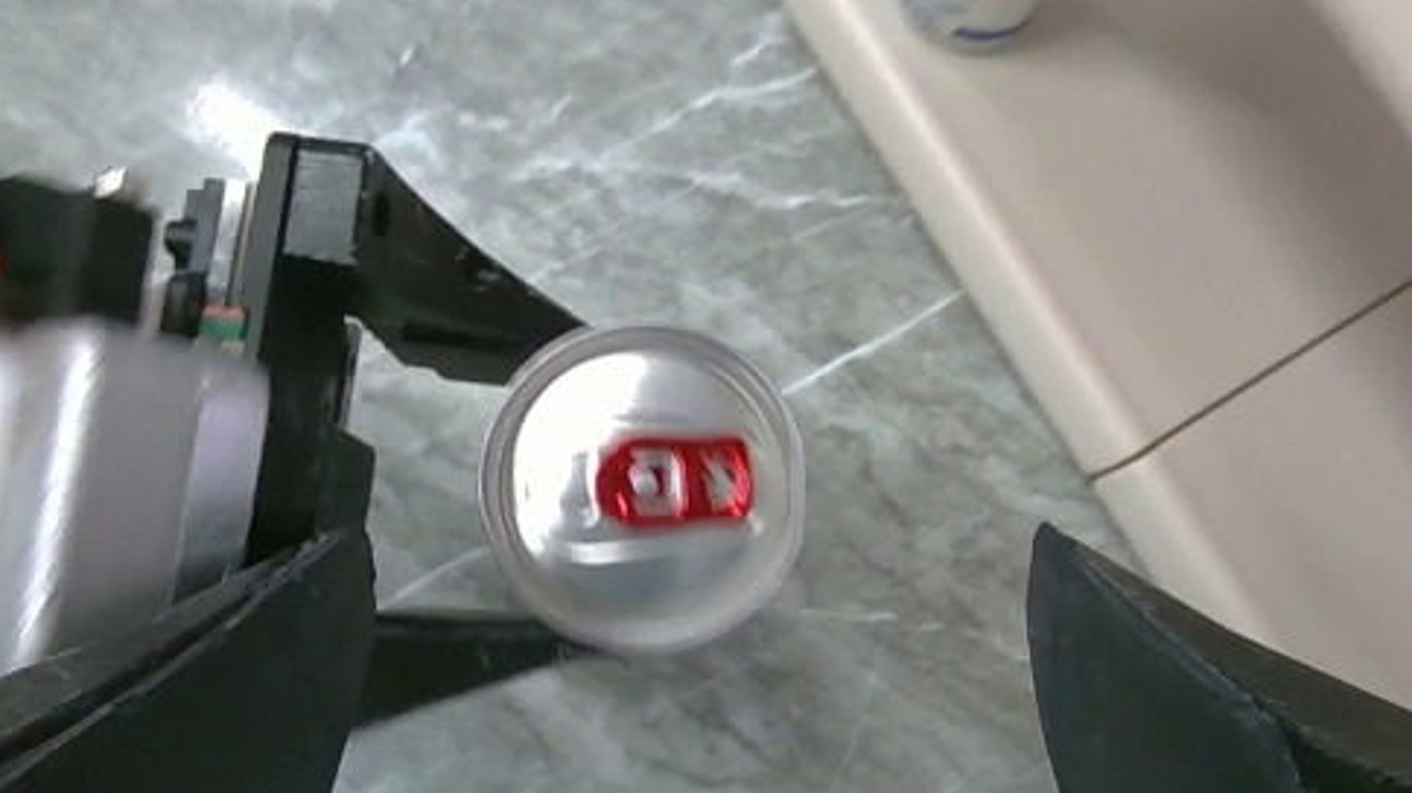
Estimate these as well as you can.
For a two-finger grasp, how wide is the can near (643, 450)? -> 5.2 centimetres
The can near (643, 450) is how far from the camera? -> 18.2 centimetres
